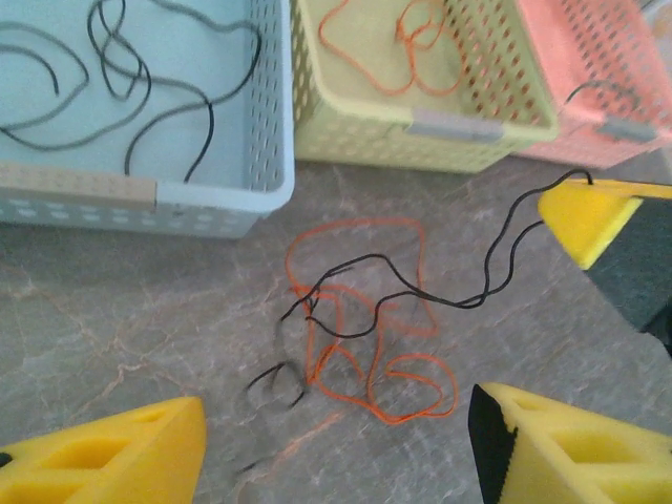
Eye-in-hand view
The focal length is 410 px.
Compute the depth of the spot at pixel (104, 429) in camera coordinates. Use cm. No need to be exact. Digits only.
7

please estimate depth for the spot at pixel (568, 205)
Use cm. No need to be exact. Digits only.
18

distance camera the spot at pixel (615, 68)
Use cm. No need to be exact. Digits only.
47

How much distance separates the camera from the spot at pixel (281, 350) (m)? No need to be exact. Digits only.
0.27

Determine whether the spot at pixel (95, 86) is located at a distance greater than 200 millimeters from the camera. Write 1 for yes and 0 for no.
1

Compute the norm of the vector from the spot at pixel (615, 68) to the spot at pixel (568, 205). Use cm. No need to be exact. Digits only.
42

